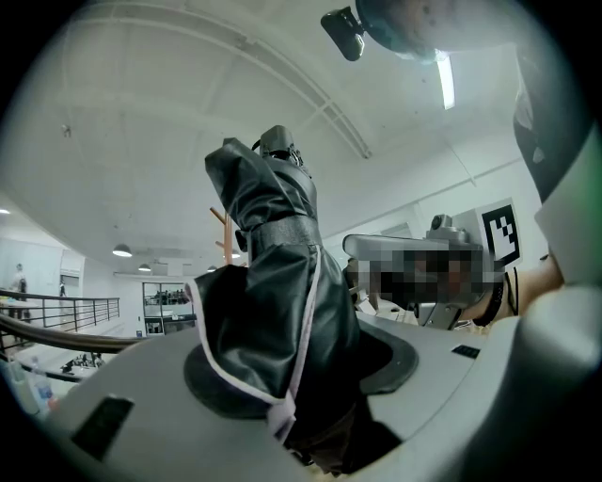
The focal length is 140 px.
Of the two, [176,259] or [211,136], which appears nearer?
[211,136]

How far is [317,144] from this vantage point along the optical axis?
240.8 centimetres

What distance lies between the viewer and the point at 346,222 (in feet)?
10.162

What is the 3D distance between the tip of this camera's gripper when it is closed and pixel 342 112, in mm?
2564

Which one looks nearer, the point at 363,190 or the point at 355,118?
the point at 355,118

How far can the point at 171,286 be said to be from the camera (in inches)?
193.94

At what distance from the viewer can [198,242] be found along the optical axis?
517.2 centimetres

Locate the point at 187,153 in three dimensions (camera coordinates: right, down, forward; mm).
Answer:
(-2050, -1621, 1949)

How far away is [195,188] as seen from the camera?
279.4 centimetres

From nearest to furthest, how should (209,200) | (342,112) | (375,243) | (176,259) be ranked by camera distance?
(375,243), (342,112), (209,200), (176,259)

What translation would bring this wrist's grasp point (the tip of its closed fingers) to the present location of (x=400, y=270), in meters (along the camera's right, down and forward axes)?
(0.096, -0.024, 0.017)

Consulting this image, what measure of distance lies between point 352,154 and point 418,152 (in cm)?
134.2

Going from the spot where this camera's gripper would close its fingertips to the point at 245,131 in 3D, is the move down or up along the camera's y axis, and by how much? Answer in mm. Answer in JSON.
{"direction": "up", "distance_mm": 1885}

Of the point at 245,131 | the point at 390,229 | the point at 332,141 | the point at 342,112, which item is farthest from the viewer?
the point at 390,229

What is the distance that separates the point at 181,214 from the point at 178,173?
5.312ft

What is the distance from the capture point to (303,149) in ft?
8.130

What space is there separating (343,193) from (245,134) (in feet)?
7.542

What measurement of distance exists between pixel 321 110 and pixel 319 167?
1.410 m

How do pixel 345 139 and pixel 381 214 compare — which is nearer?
pixel 345 139

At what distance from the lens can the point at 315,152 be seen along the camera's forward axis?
2601mm

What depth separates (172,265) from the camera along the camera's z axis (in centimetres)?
480.5

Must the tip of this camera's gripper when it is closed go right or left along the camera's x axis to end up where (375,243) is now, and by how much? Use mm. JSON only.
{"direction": "right", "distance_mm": 72}

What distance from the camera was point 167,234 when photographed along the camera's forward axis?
410.7 centimetres

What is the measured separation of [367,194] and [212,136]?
3062mm

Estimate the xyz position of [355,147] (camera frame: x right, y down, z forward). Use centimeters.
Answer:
(105.0, -179.3, 228.7)

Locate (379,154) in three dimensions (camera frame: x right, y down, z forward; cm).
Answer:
(157.6, -172.0, 231.7)

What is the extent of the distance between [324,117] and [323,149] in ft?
2.340
